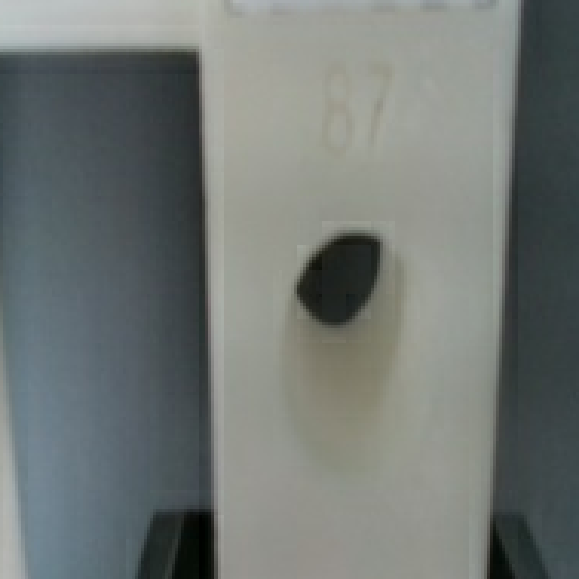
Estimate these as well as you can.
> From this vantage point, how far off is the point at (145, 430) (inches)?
Roughly 5.9 inches.
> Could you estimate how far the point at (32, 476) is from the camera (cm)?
Close to 15.6 centimeters.
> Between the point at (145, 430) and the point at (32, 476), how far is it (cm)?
About 3.9 centimeters.
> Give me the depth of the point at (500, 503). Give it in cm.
Somewhere near 14.9 centimeters.
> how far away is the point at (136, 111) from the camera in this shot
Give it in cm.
I'd say 13.6 centimeters.
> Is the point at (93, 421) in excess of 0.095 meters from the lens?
yes
